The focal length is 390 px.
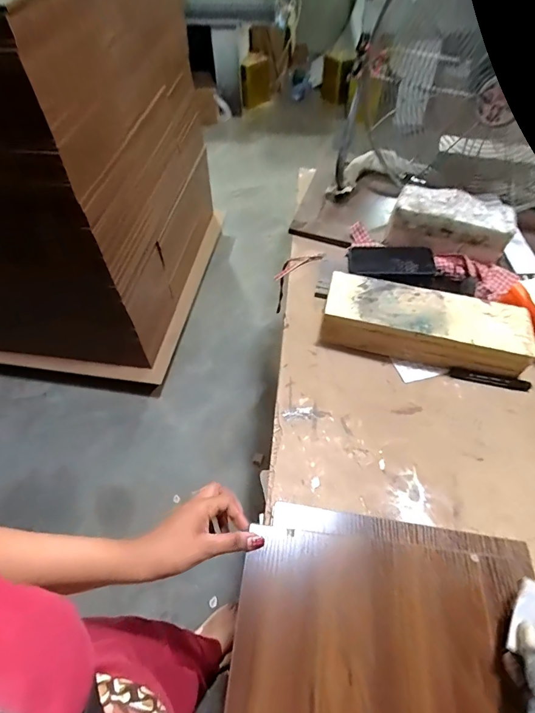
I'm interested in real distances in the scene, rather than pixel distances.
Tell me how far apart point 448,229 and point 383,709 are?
75.1cm

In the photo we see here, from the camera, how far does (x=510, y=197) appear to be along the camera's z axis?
872mm

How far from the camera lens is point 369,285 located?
68.7cm

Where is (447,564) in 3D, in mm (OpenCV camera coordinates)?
(216, 250, 467)

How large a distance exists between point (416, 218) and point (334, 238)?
0.172 m

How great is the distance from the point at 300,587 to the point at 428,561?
160mm

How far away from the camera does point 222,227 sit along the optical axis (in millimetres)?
2187

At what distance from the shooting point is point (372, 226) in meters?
0.983

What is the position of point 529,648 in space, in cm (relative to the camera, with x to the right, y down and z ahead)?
(24.1, 26.9, 35.7)

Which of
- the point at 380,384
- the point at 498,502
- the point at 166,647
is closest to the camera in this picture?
the point at 166,647

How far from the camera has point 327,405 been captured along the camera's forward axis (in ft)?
2.049

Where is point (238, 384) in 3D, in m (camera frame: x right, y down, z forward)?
(-0.122, 0.115, 1.609)

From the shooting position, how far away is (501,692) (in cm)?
39.1

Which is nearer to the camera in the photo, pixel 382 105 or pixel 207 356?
pixel 382 105

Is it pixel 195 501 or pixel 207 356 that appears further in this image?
pixel 207 356

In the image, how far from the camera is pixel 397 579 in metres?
0.457

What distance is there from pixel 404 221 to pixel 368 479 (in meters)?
0.524

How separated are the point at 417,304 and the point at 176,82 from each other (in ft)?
4.176

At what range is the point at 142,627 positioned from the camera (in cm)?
50.5

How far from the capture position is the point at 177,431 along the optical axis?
155.7 cm

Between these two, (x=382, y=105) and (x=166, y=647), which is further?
(x=382, y=105)

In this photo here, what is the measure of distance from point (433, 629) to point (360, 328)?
416 millimetres

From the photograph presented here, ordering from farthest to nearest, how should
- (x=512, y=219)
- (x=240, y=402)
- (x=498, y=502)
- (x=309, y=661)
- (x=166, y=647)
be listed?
(x=240, y=402) → (x=512, y=219) → (x=498, y=502) → (x=166, y=647) → (x=309, y=661)
